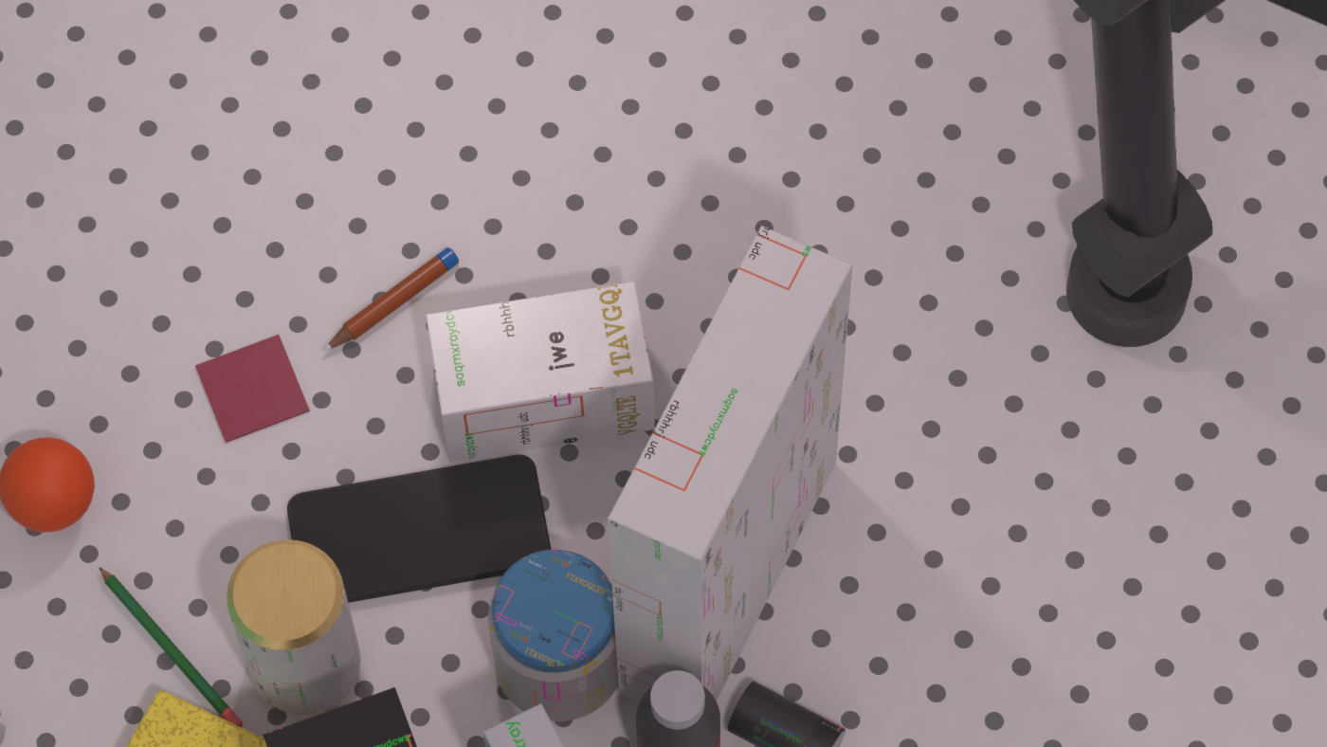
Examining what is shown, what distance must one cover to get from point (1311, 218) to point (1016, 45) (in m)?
0.22

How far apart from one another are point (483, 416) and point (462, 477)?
0.192ft

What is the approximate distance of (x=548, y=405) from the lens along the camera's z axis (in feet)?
7.32

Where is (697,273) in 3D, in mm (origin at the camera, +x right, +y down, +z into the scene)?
(21, -62, 2333)

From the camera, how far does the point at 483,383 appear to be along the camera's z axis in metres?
2.22

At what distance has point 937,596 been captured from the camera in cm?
224.6

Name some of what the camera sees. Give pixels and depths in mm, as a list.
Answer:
- tile (252, 388): 2302 mm
- battery (780, 721): 2182 mm

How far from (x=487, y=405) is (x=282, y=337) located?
0.557ft

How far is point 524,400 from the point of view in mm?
2219

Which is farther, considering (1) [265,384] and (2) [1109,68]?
(1) [265,384]

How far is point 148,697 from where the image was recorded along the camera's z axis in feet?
7.30

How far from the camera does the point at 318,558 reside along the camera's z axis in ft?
6.99

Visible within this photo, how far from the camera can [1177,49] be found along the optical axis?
2.39 metres

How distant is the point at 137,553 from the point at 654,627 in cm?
35.8

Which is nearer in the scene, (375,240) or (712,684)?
(712,684)

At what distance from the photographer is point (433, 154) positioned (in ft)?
7.77

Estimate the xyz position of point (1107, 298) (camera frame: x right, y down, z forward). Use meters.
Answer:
(0.269, -0.046, 2.285)
